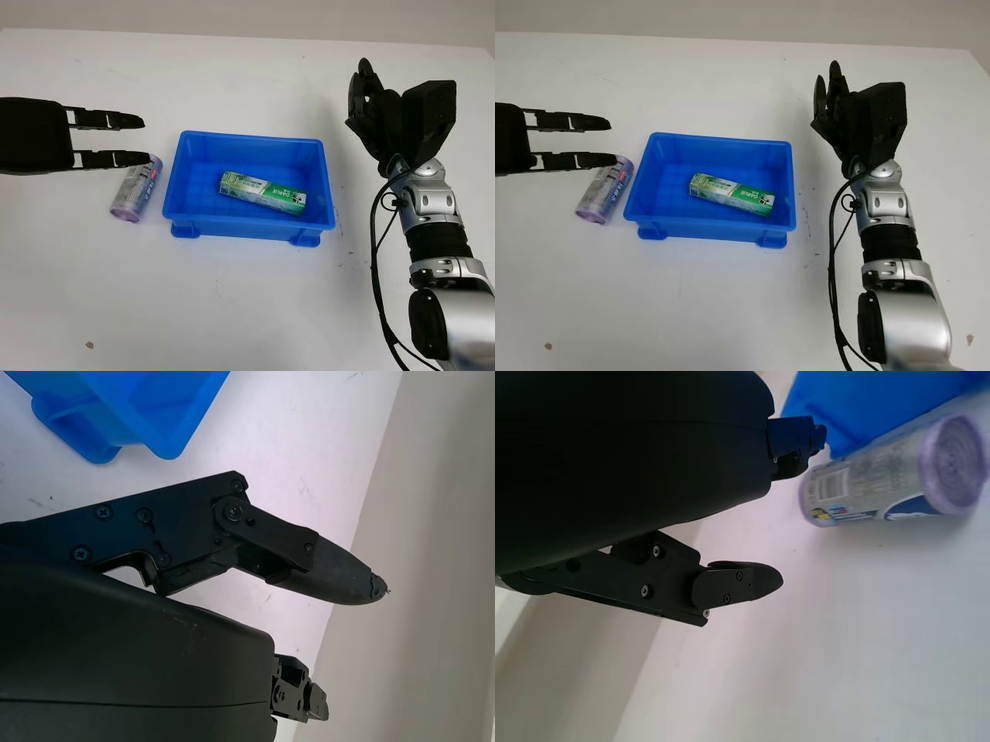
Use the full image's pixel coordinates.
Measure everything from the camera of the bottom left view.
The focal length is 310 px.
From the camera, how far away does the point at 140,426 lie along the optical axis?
0.259ft

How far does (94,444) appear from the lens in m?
0.111

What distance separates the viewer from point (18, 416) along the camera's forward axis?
98 millimetres

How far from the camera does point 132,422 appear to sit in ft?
0.253

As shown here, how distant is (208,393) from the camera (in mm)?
101

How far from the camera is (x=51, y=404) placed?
0.318 feet
